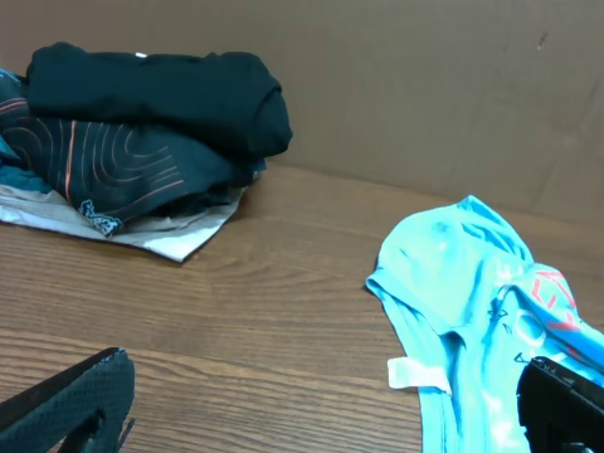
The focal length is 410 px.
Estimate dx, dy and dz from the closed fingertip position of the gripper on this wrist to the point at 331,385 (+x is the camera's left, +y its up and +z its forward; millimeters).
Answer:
(-16, -81, 198)

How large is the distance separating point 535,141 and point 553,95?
67mm

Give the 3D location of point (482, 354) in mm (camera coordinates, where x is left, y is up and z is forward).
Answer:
(-156, -111, 343)

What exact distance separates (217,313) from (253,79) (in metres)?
0.24

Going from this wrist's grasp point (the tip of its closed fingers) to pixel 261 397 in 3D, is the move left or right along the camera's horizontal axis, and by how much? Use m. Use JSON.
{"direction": "left", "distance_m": 0.033}

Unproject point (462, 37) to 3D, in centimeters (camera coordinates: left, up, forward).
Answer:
(-20.7, 24.4, 51.1)

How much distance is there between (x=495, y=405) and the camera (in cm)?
29.8

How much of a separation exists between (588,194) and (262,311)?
562mm

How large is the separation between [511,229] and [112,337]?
475mm

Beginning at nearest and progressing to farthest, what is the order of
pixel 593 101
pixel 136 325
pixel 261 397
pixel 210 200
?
pixel 261 397, pixel 136 325, pixel 210 200, pixel 593 101

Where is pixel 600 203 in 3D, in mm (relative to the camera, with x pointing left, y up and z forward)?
(-475, 37, 614)

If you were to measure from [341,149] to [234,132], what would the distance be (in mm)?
252

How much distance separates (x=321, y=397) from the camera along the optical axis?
0.28 metres

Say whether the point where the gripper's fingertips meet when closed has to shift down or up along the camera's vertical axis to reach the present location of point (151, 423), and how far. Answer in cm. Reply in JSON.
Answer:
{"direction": "down", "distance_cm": 8.4}

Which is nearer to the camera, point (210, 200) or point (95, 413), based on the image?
point (95, 413)

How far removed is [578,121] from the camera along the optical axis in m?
0.55

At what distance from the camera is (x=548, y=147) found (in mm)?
576

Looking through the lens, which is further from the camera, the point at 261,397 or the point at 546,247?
the point at 546,247

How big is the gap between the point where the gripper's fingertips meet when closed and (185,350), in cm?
23.0

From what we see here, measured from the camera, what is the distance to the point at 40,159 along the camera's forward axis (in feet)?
1.15

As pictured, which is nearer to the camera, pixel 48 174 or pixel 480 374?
pixel 480 374

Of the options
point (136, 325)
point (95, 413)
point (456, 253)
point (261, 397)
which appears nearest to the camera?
point (95, 413)

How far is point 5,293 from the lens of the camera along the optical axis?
0.32 meters

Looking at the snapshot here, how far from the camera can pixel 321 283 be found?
0.39m

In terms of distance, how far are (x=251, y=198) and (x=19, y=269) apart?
0.25 meters

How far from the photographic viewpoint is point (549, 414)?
8.1 centimetres

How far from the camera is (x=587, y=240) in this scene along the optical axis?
0.58 m
